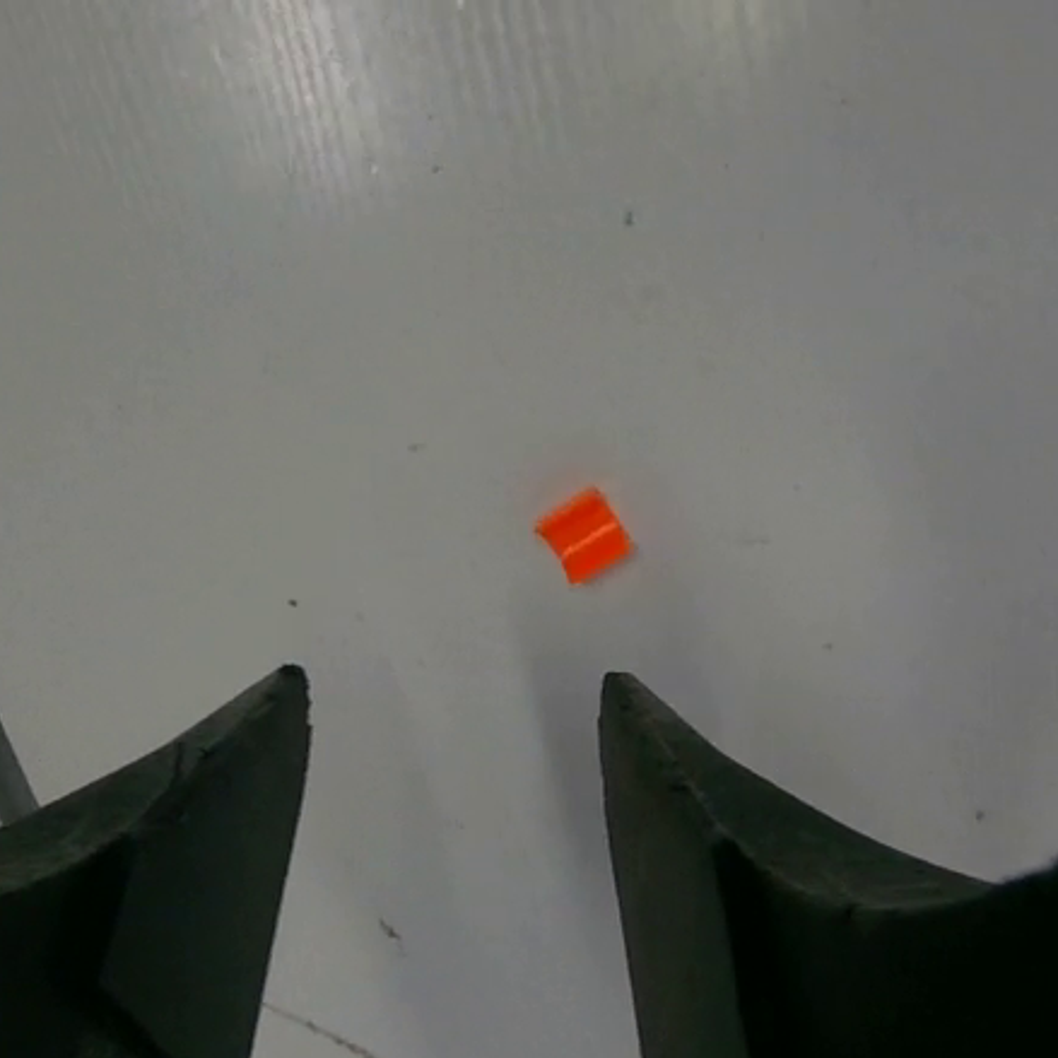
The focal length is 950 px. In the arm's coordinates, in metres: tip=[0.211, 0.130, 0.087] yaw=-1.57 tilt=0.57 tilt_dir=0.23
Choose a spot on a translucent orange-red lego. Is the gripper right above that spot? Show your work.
Translucent orange-red lego: pixel (586, 531)
Where the gripper would land: (513, 549)
Error right in the image ~ 0.017 m
Error up in the image ~ 0.006 m
Image right, in the arm's axes = (cos(yaw), sin(yaw)) = (cos(-1.57), sin(-1.57)) = (0.001, -1.000)
Image up, in the arm's axes = (-sin(yaw), cos(yaw)) = (1.000, 0.001)
Move = error right * image right + error up * image up = 0.017 * (0.001, -1.000) + 0.006 * (1.000, 0.001) = (0.006, -0.017) m
Target = tip + move = (0.211, 0.130) + (0.006, -0.017) = (0.217, 0.113) m
Distance to move = sqrt(0.006**2 + (-0.017)**2) = 0.018 m
Lined up (within 0.02 m)? 0.018 < 0.02, so yes
